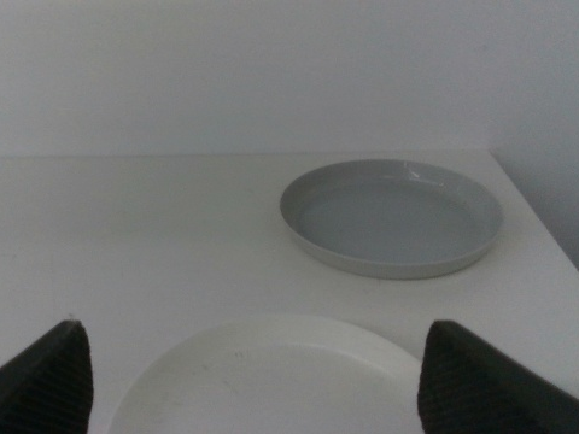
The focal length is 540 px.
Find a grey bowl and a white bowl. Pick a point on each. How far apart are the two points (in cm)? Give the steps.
Grey bowl: at (390, 217), depth ≈ 49.6 cm
White bowl: at (262, 376), depth ≈ 33.9 cm
Difference in the image plane ≈ 16.0 cm
Depth difference = 49.6 − 33.9 = 15.7 cm
Straight-line distance = √(difference in the image plane² + depth difference²) = √(16.0² + 15.7²) = 22.4 cm
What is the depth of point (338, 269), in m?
0.432
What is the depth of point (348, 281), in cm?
41.9
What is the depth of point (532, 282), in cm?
40.9
